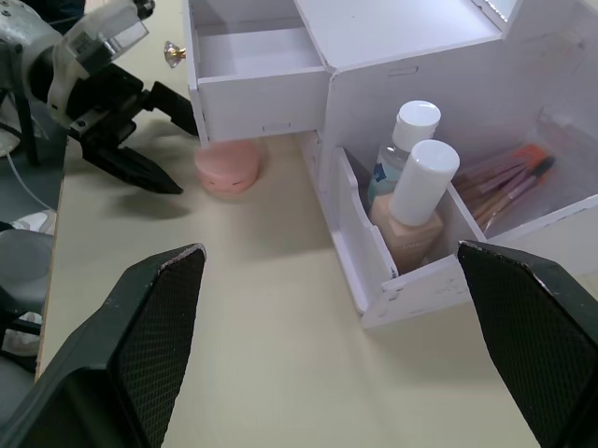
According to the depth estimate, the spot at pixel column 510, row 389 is 7.8 centimeters from the camera.
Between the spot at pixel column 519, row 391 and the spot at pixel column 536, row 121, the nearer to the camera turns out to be the spot at pixel column 519, row 391.
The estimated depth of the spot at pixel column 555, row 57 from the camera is 25.0 centimeters.
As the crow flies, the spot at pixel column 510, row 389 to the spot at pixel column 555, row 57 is 25.9 centimeters.
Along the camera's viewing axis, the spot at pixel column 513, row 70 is 24.9 centimeters out.
